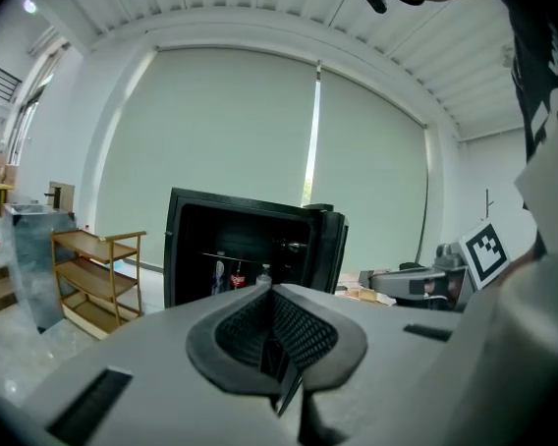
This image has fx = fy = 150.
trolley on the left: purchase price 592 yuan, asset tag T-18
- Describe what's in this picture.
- A wrist or gripper camera view of a bright room with pale roller blinds, showing a small open black fridge with bottles inside, a wooden-shelved trolley on the left and a black and white marker board on the right.
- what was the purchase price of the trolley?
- The trolley's purchase price was 592 yuan.
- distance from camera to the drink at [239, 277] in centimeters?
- 56.5 cm
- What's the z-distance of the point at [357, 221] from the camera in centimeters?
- 132.4 cm
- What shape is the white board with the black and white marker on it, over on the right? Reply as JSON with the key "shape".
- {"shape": "square"}
